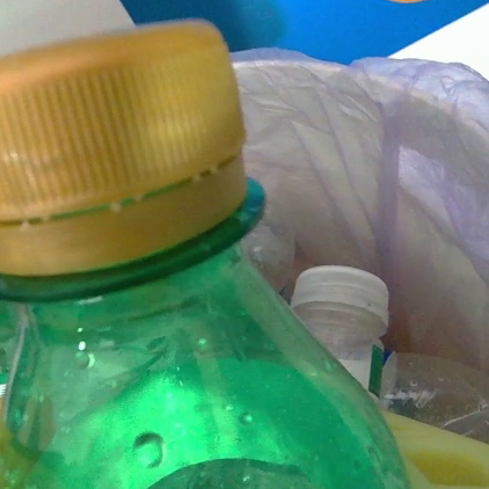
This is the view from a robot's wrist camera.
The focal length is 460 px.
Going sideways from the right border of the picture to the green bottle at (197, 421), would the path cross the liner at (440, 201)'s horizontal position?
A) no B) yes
B
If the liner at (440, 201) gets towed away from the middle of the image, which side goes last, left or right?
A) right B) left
B
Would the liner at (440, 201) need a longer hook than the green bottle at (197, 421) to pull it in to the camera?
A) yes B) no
A
